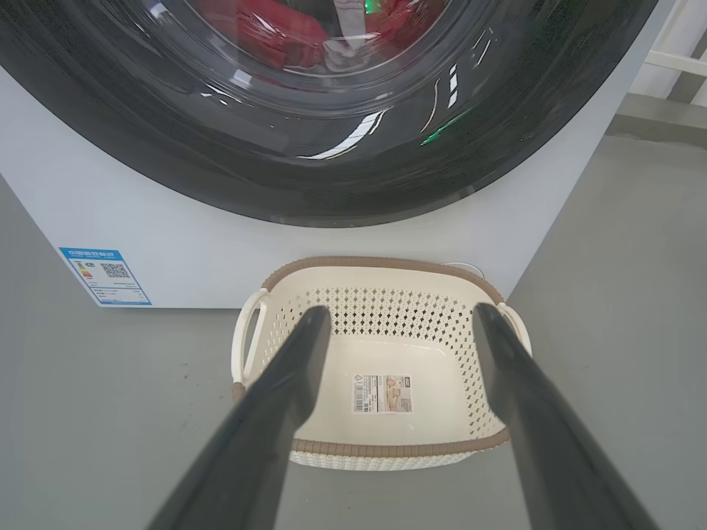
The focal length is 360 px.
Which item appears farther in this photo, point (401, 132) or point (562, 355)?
point (562, 355)

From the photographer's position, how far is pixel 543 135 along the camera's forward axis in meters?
0.28

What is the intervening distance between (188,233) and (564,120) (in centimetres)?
39.1

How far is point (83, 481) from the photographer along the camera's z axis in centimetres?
39.6

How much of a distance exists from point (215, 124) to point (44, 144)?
0.552ft

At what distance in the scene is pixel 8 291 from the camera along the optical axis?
1.840 feet

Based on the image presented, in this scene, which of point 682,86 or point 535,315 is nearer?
point 535,315

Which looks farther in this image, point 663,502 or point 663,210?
point 663,210

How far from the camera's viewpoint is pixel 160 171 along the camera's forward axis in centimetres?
32.5

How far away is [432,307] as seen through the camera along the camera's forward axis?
1.589ft

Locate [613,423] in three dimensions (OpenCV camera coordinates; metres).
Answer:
(0.366, 0.224, 0.446)

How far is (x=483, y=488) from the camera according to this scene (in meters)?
0.39

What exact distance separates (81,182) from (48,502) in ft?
1.08

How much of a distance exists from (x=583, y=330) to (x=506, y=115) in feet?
1.48

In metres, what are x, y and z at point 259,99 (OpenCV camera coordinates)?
(-0.078, -0.140, 0.322)

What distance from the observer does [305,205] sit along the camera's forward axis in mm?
342

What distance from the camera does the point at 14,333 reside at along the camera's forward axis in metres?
0.52

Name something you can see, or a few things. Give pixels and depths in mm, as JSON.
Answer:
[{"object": "door", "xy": [297, 192], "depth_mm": 332}, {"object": "blue label", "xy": [104, 277], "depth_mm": 476}, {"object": "clothes", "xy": [275, 36], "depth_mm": 360}]
